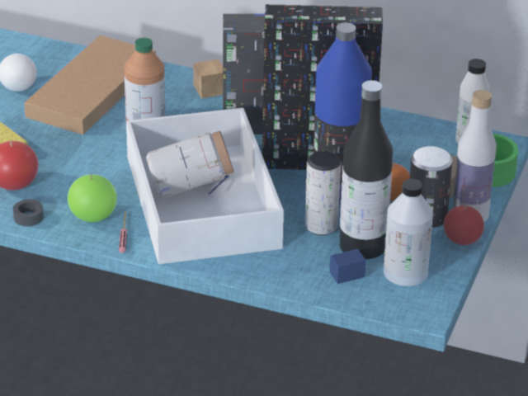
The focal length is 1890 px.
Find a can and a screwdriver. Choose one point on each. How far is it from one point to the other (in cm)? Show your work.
Can: at (322, 192), depth ≈ 297.9 cm
Screwdriver: at (123, 237), depth ≈ 300.4 cm
Gap in the image plane ≈ 32.5 cm
Depth gap = 300.4 - 297.9 = 2.5 cm
Straight-line distance = √(gap in the image plane² + depth gap²) = √(32.5² + 2.5²) = 32.6 cm
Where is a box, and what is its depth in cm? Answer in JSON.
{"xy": [83, 87], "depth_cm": 332.2}
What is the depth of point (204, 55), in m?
3.611
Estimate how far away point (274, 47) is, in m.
3.040
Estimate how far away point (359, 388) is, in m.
3.694
